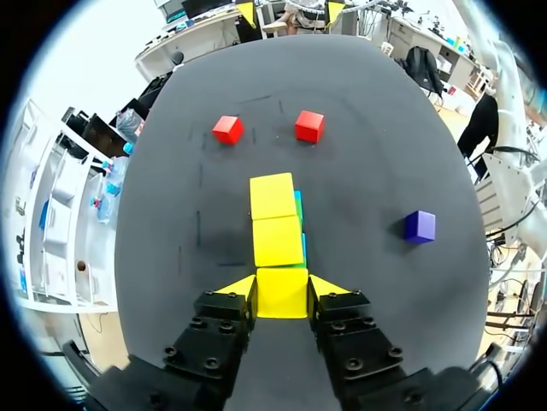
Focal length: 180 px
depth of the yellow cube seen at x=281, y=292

105 mm

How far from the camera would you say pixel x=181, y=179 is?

244 mm

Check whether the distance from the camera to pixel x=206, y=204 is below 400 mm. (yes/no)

Yes

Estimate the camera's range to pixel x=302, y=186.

217 mm

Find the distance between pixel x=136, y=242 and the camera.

223 mm

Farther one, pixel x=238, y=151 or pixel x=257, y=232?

Pixel x=238, y=151

